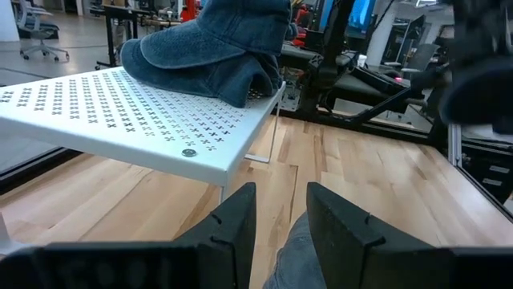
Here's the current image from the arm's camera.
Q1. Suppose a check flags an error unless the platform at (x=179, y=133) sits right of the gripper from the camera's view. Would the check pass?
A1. no

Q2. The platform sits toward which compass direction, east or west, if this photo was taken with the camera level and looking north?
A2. west

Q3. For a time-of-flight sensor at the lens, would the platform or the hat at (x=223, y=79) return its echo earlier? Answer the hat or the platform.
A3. the platform

